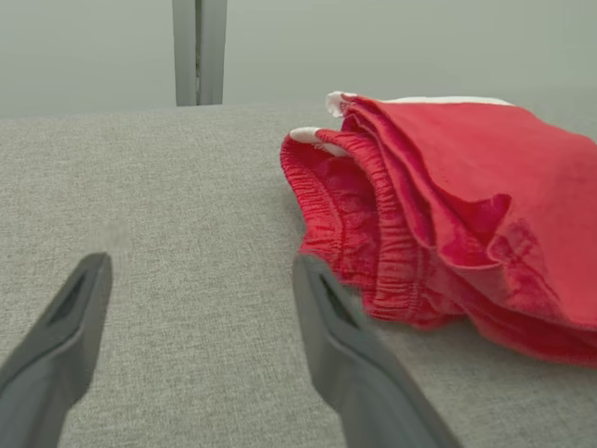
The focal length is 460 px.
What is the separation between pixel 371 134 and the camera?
8.63 inches

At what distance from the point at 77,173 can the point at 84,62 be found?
0.41m

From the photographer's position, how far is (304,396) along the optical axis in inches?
7.11

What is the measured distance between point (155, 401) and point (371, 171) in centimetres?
13.0

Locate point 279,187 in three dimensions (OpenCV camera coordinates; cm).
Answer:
(-1.2, -2.3, 29.3)

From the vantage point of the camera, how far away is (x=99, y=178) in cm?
27.7

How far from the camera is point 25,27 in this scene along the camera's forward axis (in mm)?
550

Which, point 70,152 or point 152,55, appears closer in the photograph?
point 70,152

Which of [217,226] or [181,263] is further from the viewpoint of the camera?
[217,226]

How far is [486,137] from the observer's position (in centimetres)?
24.5

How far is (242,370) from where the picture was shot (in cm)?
18.3

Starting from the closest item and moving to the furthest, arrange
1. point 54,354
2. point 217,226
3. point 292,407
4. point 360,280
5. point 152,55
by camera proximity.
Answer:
1. point 54,354
2. point 292,407
3. point 360,280
4. point 217,226
5. point 152,55

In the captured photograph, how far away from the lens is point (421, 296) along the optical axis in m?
0.20

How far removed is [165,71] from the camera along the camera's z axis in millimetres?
663

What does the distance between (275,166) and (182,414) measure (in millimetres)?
190

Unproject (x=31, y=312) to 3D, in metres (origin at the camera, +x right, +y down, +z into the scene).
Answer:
(-0.120, 0.040, 0.184)

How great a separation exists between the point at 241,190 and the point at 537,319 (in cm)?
16.4

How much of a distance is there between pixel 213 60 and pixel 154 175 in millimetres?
454

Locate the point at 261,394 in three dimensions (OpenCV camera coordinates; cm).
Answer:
(-1.4, 6.8, 17.7)

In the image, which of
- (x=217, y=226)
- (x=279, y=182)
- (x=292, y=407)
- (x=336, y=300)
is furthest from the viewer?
(x=279, y=182)

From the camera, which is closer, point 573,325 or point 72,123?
point 573,325

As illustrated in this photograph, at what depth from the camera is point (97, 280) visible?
8.7 centimetres

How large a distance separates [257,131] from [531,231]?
0.747ft
